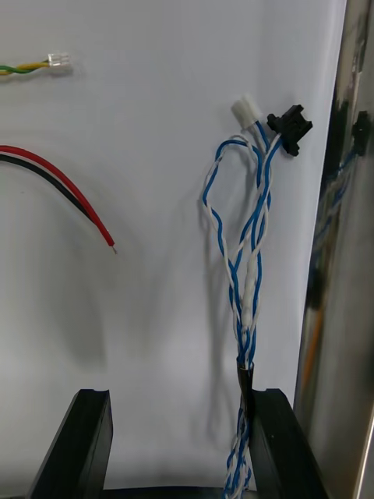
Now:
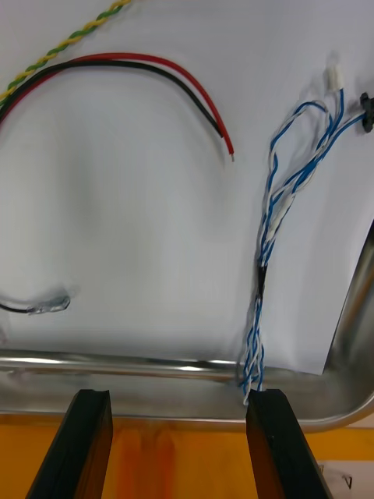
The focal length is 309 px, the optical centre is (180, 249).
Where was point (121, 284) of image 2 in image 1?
[15, 404]
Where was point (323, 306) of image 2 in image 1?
hidden
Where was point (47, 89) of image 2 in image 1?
out of view
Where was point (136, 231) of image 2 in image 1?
[23, 339]
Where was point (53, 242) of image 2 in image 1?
out of view
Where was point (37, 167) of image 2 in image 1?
out of view
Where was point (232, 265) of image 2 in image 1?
[148, 368]
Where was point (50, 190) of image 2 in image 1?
out of view
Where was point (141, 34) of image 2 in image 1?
out of view
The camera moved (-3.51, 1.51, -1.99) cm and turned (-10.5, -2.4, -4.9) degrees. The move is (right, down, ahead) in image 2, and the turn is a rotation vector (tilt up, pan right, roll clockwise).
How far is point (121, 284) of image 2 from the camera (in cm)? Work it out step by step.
Match in image 1: (15, 404)
Lens distortion: small
Without the rotation = (15, 404) rotated by (10.5, 2.4, 4.9) degrees = (32, 324)
Disparity in x = 32 − 121 = -89 px
Pixels from centre = 32 − 180 = -148 px
Depth = (focal length × move right − pixels from centre × move ahead) / disparity = (309 × (-3.51) − (-148) × (-1.99)) / (-89) = (-1084.59 − 294.52) / (-89) = -1379.11 / (-89) = 15.5 cm
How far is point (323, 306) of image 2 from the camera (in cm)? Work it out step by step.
Match in image 1: hidden, so can't triangulate
Depth ≈ 15.7 cm
